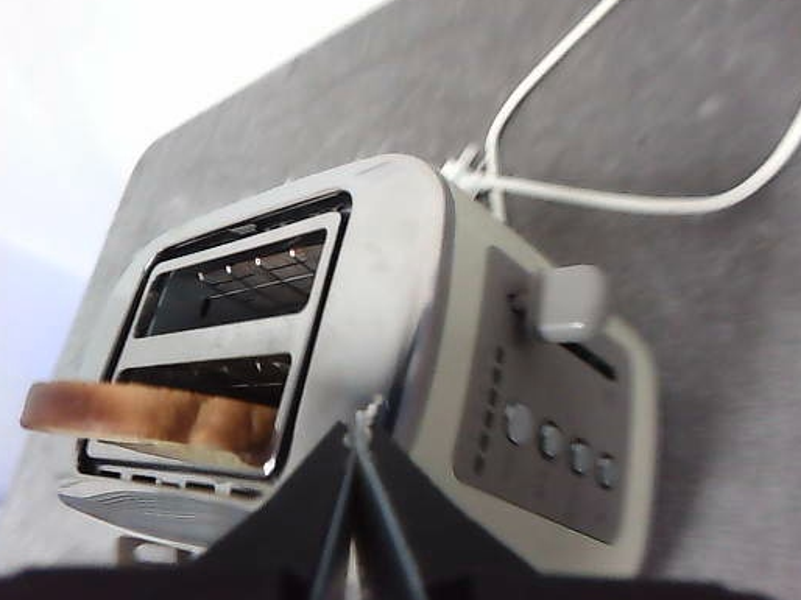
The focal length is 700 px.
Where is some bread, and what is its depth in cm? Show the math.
Pixel: (127, 413)
Edge pixels: (144, 444), (153, 387)
Span in pixels = sqrt((153 - 144)^2 + (444 - 387)^2) = 58 px
True span: about 2.2 cm
Distance = focal length * true span / span in pixels = 700 * 2.2 / 58 = 26.6 cm
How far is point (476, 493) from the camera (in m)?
0.227
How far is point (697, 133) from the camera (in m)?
0.392
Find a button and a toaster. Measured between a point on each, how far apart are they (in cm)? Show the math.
Button: at (518, 413), depth: about 24.3 cm
Toaster: at (359, 284), depth: about 24.4 cm
Offset across the image: about 7.1 cm
Depth offset = 24.4 - 24.3 = 0.1 cm
Straight-line distance = sqrt(offset across the image^2 + depth offset^2) = sqrt(7.1^2 + 0.1^2) = 7.1 cm
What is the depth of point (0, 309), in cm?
119.3
